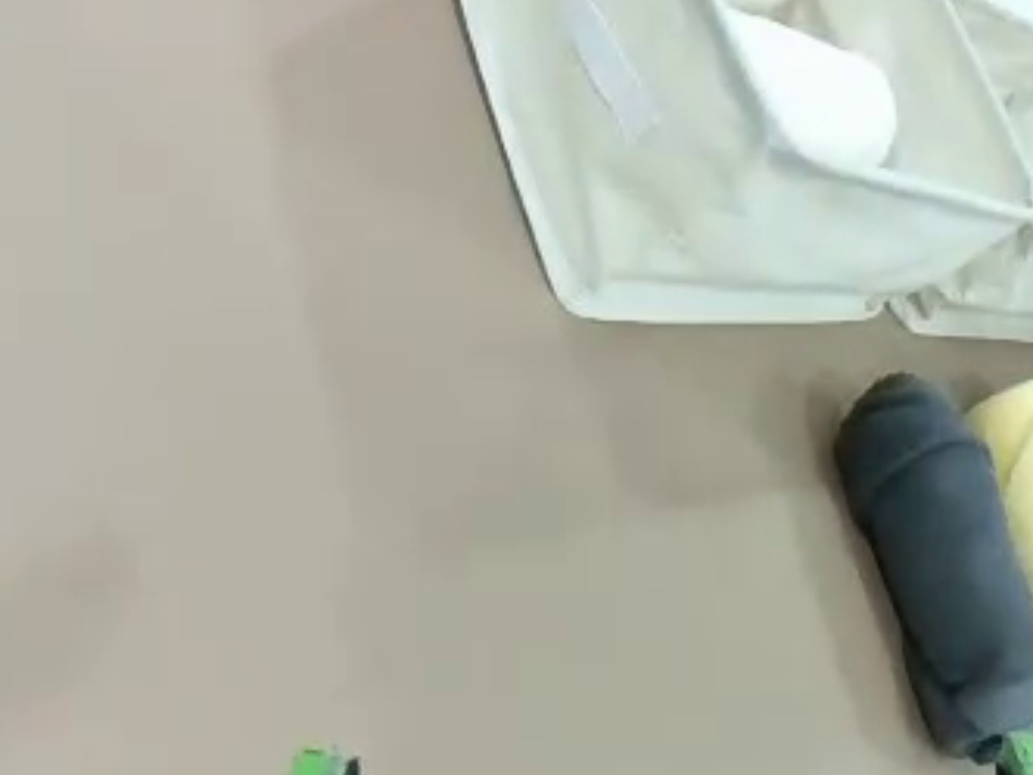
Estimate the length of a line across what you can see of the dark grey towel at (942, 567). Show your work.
True size ≈ 7.0 cm
Endpoints: (887, 587), (1010, 544)
Size in pixels = √((1010 − 887)² + (587 − 544)²) = 130 px
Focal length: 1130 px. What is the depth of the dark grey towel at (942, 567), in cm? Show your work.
Distance = focal length × true size ÷ size in pixels = 1130 × 7.0 ÷ 130 = 60.8 cm
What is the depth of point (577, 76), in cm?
48.8
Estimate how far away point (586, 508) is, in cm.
47.4
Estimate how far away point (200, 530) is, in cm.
34.8
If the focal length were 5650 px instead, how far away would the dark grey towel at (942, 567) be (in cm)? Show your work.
Distance = focal length × true size ÷ size in pixels = 5650 × 7.0 ÷ 130 = 304.2 cm
